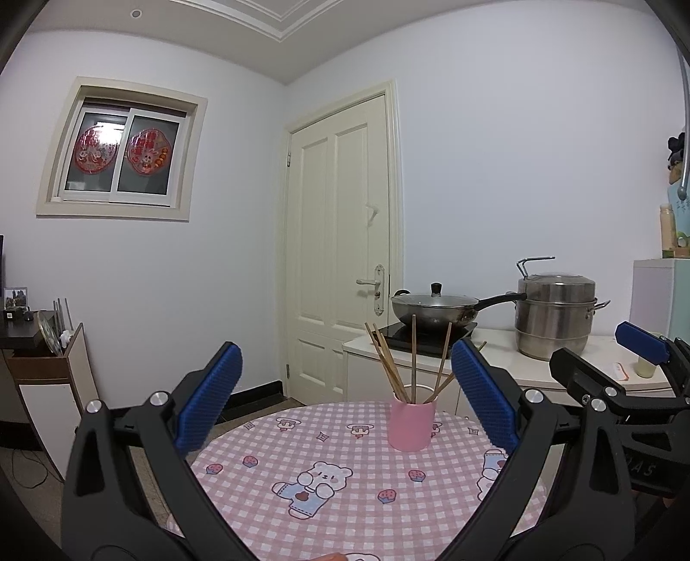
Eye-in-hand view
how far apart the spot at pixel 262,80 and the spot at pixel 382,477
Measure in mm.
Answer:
~2432 millimeters
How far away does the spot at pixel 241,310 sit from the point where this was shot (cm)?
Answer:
~169.4 centimeters
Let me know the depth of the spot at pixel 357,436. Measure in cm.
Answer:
~44.6 centimeters
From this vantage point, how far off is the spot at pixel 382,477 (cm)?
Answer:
~32.2 centimeters
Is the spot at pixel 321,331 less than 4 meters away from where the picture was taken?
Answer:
yes
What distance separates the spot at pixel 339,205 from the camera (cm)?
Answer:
~152.3 centimeters
